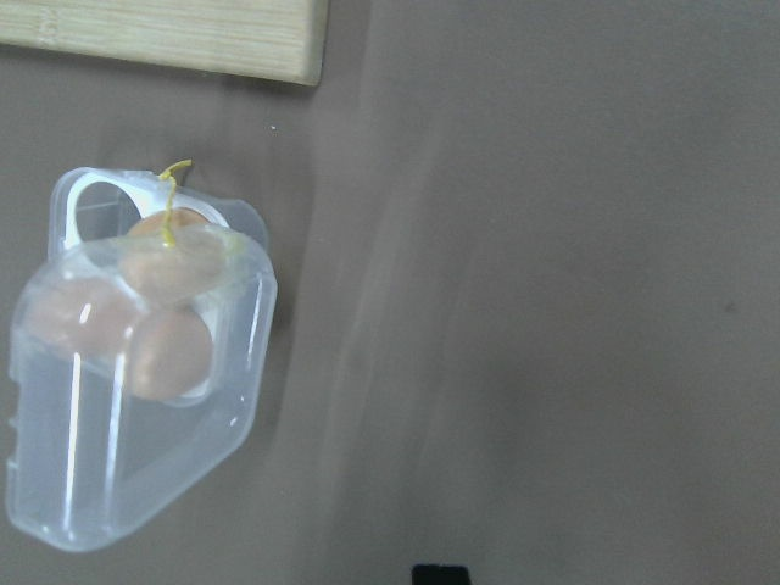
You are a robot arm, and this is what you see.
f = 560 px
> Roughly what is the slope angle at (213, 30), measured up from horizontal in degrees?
1°.
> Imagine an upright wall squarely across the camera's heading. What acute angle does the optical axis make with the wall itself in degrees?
23°.
